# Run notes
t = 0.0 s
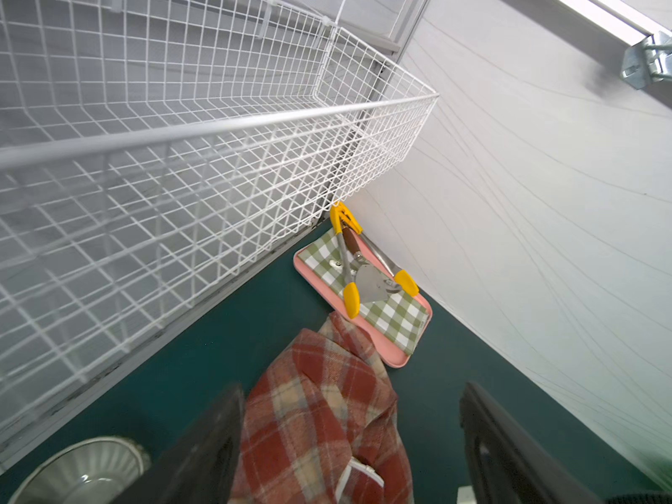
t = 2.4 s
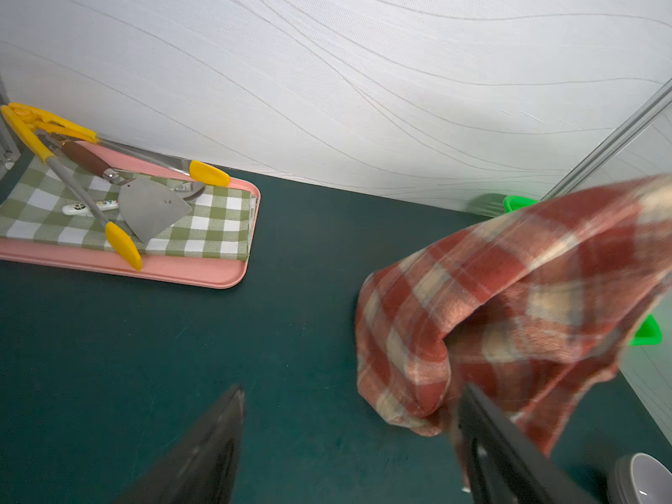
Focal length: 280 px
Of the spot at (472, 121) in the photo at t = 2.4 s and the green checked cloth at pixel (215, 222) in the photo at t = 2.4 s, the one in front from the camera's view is the green checked cloth at pixel (215, 222) in the photo at t = 2.4 s.
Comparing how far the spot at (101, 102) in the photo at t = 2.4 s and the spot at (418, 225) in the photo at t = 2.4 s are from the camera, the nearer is the spot at (101, 102) in the photo at t = 2.4 s.
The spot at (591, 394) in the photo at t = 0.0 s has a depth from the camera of 61.8 centimeters.
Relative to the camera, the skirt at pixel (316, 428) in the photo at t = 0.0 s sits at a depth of 37.7 centimeters.
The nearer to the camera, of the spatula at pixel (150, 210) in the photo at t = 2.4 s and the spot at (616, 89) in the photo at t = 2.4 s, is the spatula at pixel (150, 210) in the photo at t = 2.4 s.
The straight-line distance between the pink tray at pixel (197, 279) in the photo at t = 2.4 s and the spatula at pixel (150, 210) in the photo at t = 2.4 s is 12.6 centimeters.
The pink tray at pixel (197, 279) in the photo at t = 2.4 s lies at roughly 41.7 centimeters from the camera.
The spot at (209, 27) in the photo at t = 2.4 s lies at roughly 41.0 centimeters from the camera.
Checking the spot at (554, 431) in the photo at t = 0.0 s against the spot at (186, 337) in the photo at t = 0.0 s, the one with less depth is the spot at (186, 337) in the photo at t = 0.0 s.
